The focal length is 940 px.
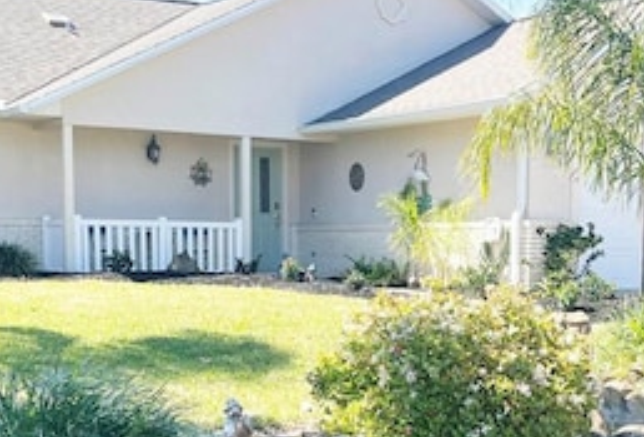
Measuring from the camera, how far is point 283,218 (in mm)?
18904

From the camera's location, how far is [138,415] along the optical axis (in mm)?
4779

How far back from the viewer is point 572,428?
493 cm

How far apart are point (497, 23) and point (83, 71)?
859 centimetres

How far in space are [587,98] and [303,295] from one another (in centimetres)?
638

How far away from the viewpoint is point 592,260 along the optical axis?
14.4 meters

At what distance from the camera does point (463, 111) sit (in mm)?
14471

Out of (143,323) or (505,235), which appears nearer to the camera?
(143,323)

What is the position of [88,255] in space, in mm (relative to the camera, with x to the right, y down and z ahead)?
(-3896, 649, 16084)

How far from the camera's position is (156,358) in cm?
824

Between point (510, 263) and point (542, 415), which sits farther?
point (510, 263)

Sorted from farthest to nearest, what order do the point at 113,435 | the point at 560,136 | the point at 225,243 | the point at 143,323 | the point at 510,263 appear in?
1. the point at 225,243
2. the point at 510,263
3. the point at 143,323
4. the point at 560,136
5. the point at 113,435

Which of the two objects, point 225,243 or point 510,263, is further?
point 225,243

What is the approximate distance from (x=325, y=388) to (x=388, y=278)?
31.0 feet

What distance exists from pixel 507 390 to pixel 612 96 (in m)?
3.01

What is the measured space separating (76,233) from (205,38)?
405 centimetres

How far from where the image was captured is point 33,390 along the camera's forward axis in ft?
16.3

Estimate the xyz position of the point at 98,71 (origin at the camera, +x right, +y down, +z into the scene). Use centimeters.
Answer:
(-352, -231, 1537)

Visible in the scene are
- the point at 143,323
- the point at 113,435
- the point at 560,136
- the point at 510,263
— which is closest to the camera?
the point at 113,435

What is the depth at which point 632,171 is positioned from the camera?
273 inches

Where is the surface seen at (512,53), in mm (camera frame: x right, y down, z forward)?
(3351, -2858, 16551)

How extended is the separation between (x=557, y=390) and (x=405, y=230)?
9296 mm

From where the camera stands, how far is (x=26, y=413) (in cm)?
477
